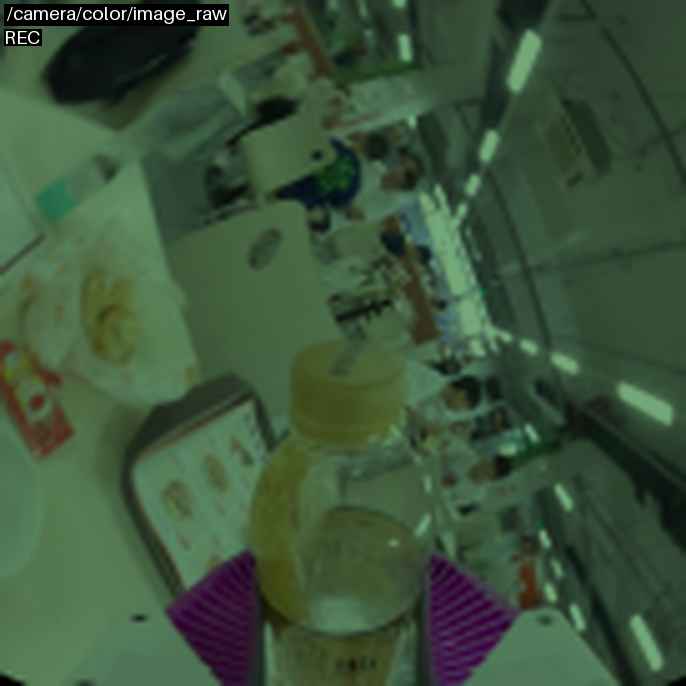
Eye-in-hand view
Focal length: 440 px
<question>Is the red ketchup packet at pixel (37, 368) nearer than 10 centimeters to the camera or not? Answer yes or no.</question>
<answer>no</answer>
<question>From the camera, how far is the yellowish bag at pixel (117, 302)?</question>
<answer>32.6 centimeters</answer>
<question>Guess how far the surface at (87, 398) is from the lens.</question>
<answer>30.5 centimeters</answer>
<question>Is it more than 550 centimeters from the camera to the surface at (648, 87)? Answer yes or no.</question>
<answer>no</answer>
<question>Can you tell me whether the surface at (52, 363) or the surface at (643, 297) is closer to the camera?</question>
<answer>the surface at (52, 363)</answer>
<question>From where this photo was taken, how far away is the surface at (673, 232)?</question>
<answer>306.2 centimeters</answer>
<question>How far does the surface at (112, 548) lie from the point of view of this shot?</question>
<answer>26.6 centimeters</answer>
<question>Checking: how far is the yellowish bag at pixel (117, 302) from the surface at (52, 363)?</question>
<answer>8.2 centimeters</answer>
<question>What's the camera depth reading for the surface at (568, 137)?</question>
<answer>360.1 centimeters</answer>
